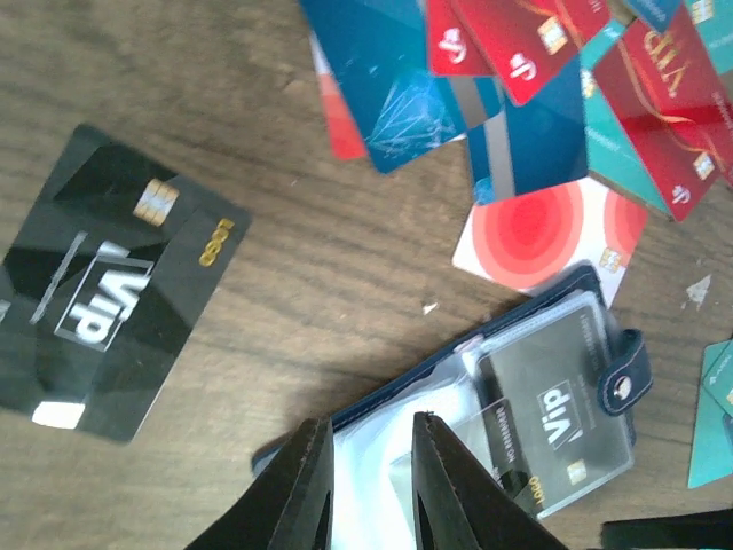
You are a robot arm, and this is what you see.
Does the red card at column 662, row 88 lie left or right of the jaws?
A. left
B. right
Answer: B
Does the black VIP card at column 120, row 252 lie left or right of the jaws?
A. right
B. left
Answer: B
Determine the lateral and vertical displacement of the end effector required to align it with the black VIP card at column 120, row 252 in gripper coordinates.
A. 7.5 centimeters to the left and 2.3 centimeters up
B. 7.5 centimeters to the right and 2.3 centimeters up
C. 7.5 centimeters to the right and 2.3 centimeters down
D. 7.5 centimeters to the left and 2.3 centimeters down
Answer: A
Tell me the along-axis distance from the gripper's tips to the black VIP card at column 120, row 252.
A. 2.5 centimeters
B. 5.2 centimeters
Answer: B
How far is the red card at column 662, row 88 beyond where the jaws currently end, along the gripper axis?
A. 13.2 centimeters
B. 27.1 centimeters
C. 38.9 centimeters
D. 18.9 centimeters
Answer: A
